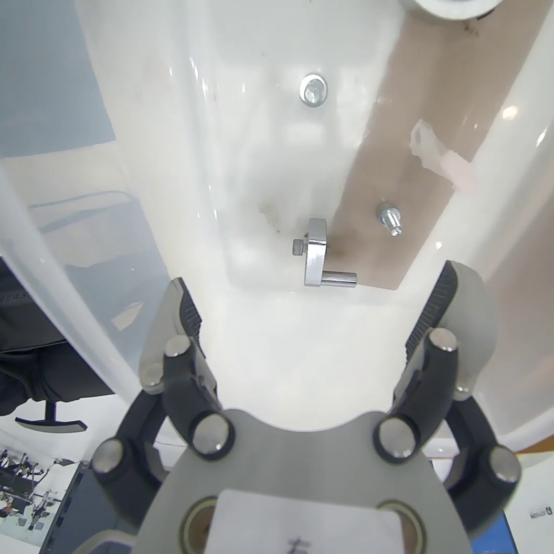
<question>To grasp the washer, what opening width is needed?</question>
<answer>about 1.3 centimeters</answer>
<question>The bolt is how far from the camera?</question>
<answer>about 14.3 centimeters</answer>
